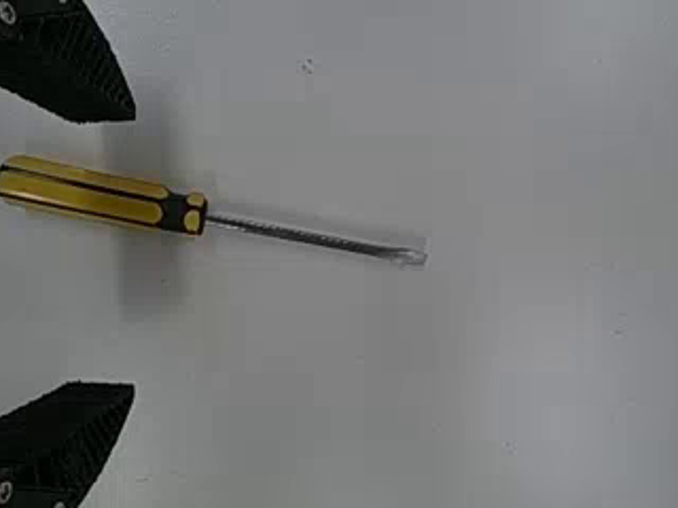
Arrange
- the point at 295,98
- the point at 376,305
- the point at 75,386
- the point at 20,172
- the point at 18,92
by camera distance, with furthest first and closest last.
the point at 376,305 > the point at 295,98 > the point at 20,172 > the point at 75,386 > the point at 18,92

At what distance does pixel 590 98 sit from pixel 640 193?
0.058 m

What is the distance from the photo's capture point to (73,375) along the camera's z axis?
20.1 cm

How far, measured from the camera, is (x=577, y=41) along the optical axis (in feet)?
0.734

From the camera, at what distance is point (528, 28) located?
21.7cm

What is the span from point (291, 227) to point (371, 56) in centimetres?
8.4

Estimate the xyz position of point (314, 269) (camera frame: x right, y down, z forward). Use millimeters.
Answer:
(-12, 7, 217)

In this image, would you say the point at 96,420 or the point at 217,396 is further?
the point at 217,396

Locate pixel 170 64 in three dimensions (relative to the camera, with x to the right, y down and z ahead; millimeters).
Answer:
(-70, -79, 185)

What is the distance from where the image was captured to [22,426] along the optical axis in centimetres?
11.3

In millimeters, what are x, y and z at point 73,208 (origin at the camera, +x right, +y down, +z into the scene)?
(-103, -18, 169)

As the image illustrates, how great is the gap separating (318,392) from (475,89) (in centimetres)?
16.4

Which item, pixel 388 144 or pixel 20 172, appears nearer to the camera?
pixel 20 172

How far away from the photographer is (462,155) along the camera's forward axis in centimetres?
22.2

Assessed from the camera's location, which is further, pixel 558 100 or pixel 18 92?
pixel 558 100

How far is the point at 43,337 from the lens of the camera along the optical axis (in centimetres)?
19.4

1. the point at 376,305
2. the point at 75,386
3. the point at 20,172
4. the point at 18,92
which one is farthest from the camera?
the point at 376,305

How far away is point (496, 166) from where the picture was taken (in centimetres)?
22.7

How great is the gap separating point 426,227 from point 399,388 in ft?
0.275

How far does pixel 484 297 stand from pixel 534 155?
0.074 metres

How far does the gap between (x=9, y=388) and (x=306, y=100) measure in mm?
185

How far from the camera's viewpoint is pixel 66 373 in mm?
200

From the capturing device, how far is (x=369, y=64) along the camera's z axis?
0.204 metres
